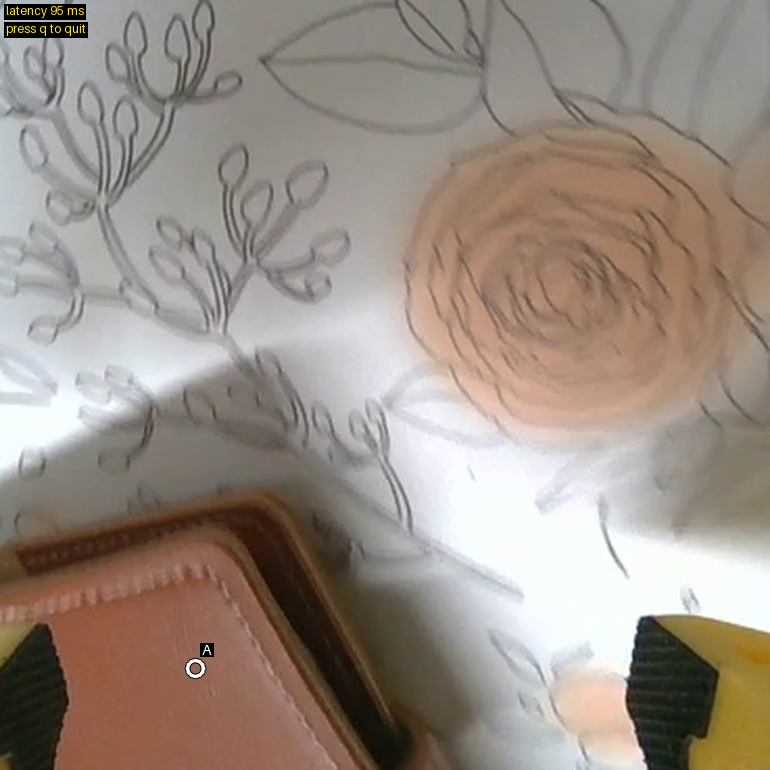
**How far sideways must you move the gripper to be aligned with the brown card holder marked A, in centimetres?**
left: 2.1

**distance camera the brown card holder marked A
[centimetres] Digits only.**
11.4

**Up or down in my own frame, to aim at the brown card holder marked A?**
down

